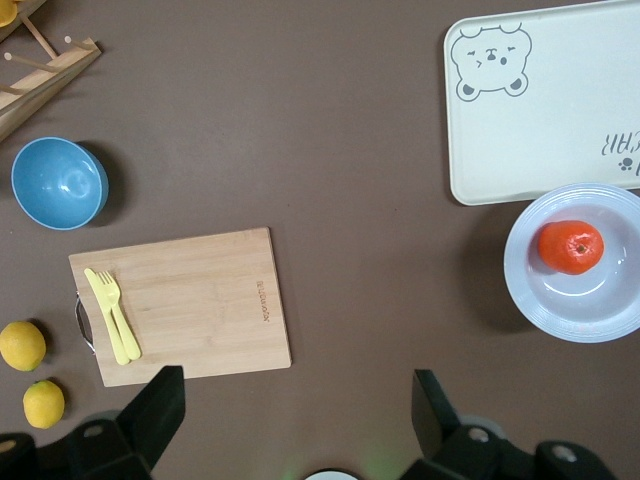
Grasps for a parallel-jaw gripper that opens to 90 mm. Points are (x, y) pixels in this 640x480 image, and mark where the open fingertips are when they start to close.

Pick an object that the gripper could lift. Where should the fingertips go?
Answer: [[554, 273], [580, 217]]

